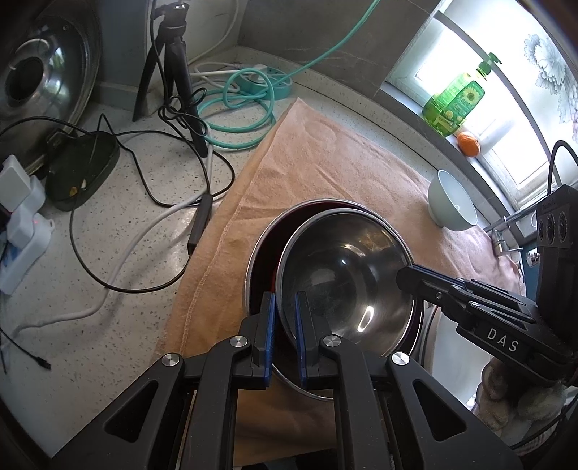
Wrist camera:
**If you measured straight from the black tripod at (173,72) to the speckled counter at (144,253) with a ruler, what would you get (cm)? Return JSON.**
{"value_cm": 20.5}

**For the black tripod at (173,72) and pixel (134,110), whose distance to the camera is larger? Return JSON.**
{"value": "pixel (134,110)"}

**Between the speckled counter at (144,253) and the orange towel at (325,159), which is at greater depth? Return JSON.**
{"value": "orange towel"}

